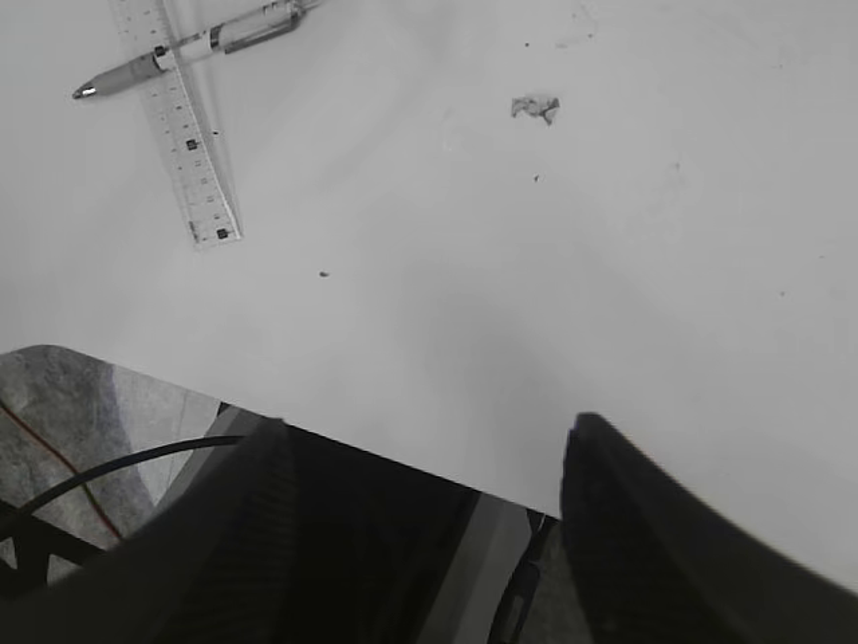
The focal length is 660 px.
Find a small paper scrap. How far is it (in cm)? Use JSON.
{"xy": [536, 106], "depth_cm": 33.2}
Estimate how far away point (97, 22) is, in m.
0.365
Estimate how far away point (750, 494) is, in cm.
33.3
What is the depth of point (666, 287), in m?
0.330
